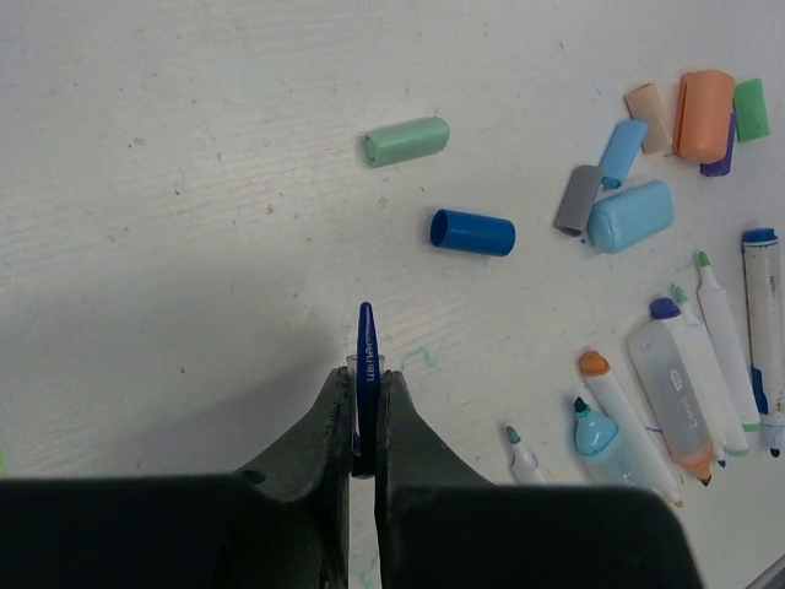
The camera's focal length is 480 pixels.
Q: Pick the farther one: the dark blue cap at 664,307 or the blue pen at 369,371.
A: The dark blue cap.
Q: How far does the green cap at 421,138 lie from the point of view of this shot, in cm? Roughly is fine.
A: 17 centimeters.
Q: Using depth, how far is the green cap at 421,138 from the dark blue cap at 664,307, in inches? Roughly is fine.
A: 6 inches.
